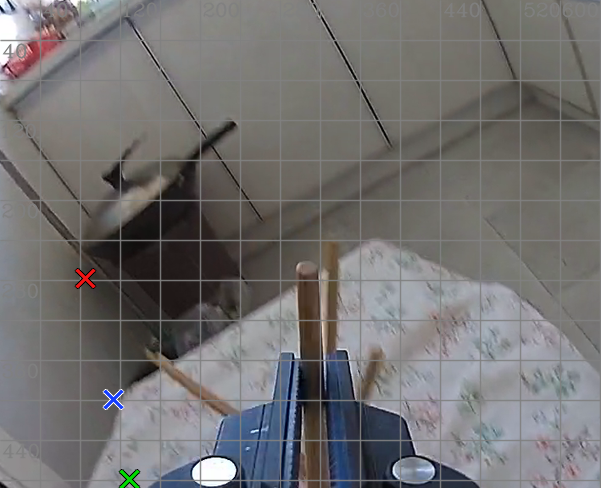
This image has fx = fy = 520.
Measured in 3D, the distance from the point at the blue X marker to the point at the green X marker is 53cm.
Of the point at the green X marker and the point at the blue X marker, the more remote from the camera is the point at the blue X marker.
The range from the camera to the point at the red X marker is 122cm.
